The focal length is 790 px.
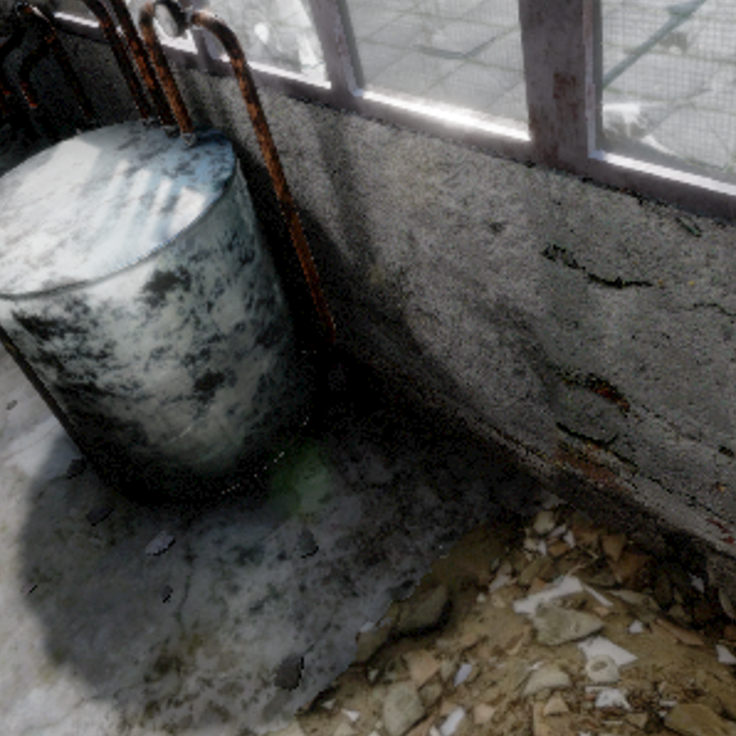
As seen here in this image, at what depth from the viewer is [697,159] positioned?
771 cm

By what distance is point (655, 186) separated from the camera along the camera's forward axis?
3.17 metres

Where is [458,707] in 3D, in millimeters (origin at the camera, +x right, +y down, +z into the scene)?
(492, 1845, 4472)

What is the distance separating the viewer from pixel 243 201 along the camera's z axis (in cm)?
517

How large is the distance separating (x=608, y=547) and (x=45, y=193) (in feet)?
14.4

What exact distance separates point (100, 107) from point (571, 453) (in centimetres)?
491

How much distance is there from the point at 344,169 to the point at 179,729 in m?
3.48

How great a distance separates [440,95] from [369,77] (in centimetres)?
130

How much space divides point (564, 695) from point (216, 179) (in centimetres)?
356

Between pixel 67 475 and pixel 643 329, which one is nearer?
pixel 643 329

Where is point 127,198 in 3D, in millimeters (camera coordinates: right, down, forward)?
(-1563, -1110, 5044)

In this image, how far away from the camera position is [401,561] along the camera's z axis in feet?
17.4

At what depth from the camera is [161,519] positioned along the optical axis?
19.5 ft

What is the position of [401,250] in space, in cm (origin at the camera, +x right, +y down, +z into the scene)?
(20, -73, 477)

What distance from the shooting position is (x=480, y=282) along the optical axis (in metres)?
4.40

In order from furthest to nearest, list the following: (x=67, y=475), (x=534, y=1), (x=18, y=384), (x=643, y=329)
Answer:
(x=18, y=384)
(x=67, y=475)
(x=643, y=329)
(x=534, y=1)

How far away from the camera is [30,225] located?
506cm

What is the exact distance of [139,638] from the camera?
5319mm

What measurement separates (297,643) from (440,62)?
26.4ft

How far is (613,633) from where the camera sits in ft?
14.5

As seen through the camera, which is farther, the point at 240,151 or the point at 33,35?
the point at 33,35

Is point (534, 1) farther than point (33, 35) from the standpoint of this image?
No

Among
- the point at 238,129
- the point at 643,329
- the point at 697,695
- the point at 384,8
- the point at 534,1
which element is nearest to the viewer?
the point at 534,1
